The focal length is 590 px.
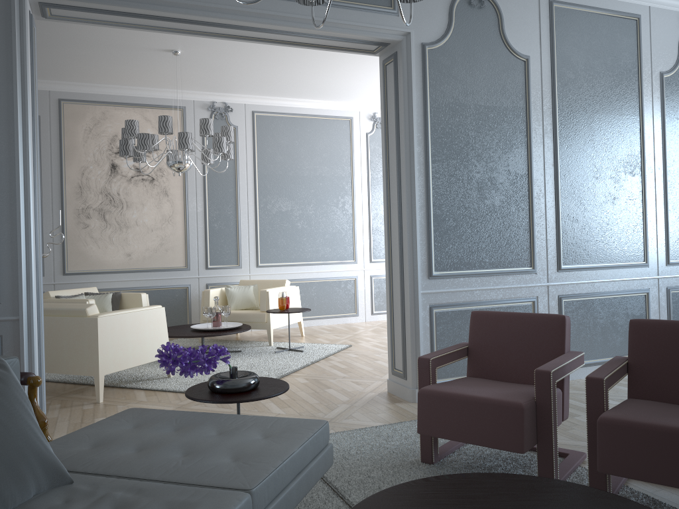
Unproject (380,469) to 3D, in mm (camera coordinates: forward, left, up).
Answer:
(2461, -171, -944)

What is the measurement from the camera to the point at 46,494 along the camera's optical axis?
1.41 metres

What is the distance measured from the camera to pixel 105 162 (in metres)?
6.29

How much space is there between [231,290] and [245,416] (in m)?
4.22

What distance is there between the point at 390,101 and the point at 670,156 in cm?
226

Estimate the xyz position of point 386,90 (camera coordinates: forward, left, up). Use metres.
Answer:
(3.75, -0.30, 0.98)

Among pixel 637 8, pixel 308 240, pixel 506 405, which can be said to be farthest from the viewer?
pixel 308 240

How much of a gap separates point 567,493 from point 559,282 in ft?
8.22

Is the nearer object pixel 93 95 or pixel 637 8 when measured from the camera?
pixel 637 8

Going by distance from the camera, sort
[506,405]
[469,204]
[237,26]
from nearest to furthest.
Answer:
[506,405], [237,26], [469,204]

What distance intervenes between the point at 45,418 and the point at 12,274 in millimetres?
737

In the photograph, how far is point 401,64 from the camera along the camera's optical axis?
3.57 m

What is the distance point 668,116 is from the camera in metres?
4.39

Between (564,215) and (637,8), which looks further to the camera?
(637,8)

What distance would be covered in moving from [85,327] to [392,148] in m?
2.30

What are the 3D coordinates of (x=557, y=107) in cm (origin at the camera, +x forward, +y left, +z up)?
(398, -147, 93)

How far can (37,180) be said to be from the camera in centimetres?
287

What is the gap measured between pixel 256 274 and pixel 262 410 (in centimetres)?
352

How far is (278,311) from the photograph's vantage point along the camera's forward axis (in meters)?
5.30

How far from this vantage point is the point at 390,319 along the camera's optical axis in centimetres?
375

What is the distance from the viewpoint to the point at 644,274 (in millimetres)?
4269

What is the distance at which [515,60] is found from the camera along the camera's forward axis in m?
3.86

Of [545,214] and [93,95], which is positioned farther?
[93,95]
